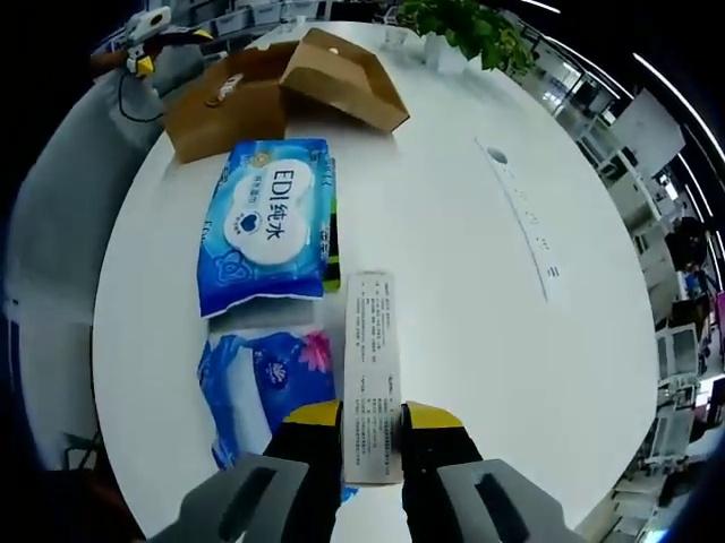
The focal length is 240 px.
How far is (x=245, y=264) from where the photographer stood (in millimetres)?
161

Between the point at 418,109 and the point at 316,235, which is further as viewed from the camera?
the point at 418,109

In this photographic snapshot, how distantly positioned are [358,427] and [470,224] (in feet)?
0.782

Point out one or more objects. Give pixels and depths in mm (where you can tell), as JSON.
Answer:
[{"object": "blue flowered soft pack", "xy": [266, 385], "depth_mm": 116}, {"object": "narrow white printed pack", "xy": [372, 362], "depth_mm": 116}, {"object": "thin white strip", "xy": [521, 215], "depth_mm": 278}, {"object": "blue wet-wipe pack", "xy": [266, 226], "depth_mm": 171}, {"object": "box", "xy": [283, 91]}]

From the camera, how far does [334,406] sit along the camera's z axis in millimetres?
96

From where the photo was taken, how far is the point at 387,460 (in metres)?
0.082

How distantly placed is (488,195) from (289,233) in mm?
256

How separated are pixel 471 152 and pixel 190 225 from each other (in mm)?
392

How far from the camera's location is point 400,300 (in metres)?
0.207

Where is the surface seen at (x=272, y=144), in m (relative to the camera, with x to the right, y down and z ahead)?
(-0.101, -0.147, 0.192)

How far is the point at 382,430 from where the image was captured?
9.4 centimetres

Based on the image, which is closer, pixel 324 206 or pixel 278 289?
pixel 278 289

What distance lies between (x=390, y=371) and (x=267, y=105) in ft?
0.936

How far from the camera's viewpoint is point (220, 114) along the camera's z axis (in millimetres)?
175

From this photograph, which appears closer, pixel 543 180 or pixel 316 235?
pixel 316 235

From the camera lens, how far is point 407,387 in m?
0.185

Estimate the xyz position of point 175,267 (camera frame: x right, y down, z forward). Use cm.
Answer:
(-19.8, -2.3, 17.8)

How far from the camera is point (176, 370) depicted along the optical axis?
0.495 ft
